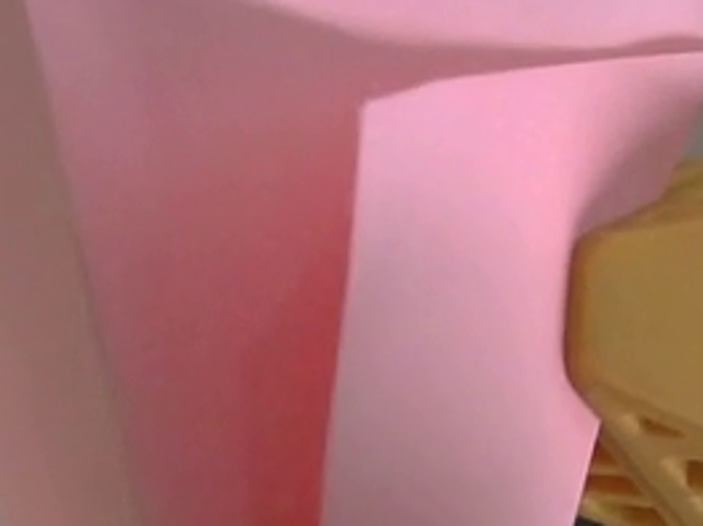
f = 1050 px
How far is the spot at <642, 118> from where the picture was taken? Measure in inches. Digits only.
4.7
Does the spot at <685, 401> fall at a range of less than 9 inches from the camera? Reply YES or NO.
YES
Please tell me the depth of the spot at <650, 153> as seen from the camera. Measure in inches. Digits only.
4.7
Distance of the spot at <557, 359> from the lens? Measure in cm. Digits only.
10.4
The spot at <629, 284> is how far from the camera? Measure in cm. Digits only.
10.5
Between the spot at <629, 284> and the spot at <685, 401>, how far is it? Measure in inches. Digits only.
0.5
